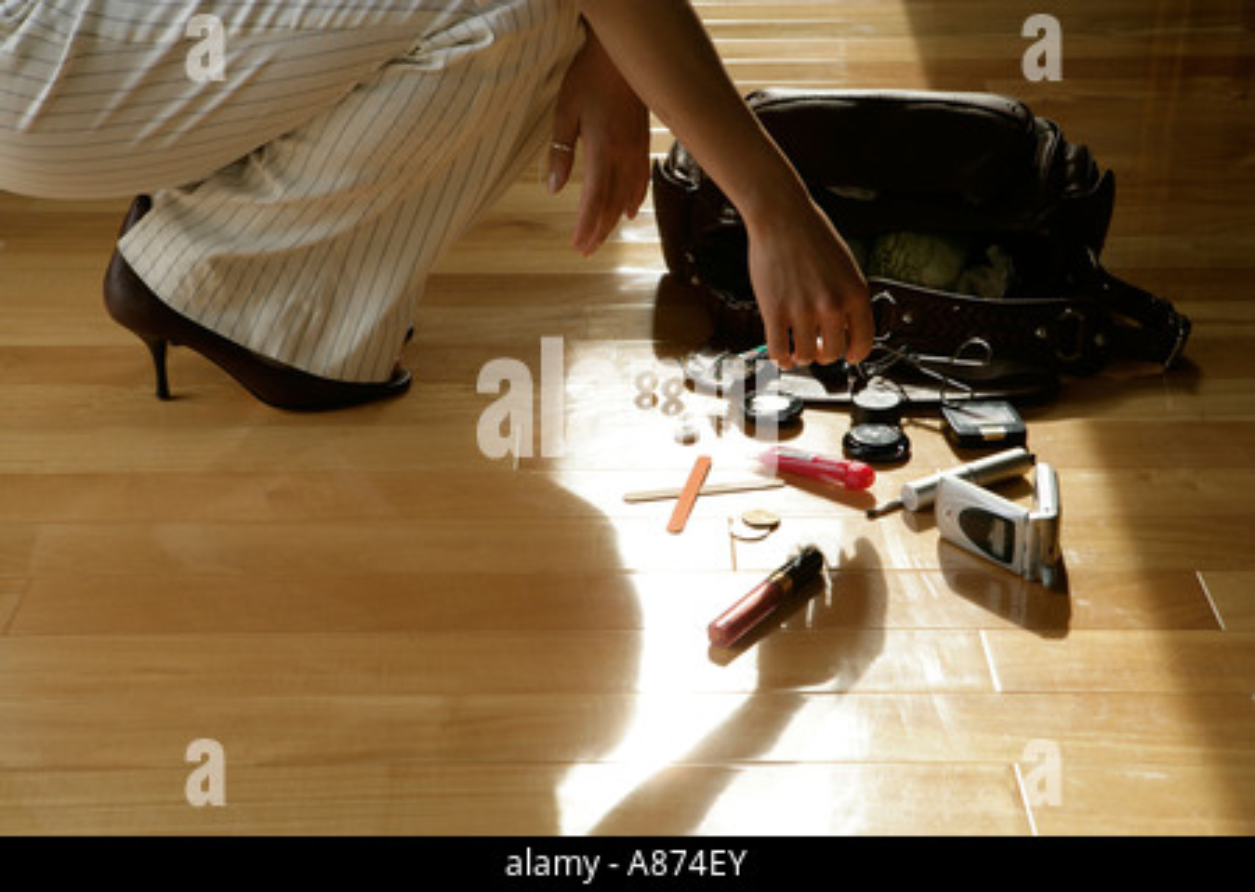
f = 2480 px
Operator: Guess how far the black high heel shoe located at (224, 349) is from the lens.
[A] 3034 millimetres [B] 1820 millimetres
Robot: B
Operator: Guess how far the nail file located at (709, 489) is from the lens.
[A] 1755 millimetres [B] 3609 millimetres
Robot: A
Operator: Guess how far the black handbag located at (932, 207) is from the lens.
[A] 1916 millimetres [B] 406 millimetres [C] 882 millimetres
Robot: A
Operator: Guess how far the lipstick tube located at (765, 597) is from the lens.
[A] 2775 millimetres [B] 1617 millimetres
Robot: B
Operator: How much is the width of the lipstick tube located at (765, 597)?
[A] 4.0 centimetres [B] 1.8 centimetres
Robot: B
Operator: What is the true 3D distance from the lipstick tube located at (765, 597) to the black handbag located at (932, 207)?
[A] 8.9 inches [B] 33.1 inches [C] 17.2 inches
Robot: C
